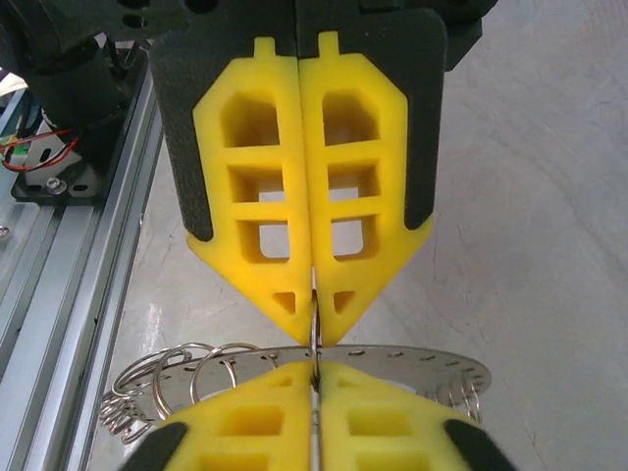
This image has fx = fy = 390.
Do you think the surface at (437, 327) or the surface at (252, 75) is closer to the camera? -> The surface at (252, 75).
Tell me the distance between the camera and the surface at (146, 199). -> 30.8 centimetres.
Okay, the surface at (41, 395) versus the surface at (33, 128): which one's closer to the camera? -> The surface at (41, 395).
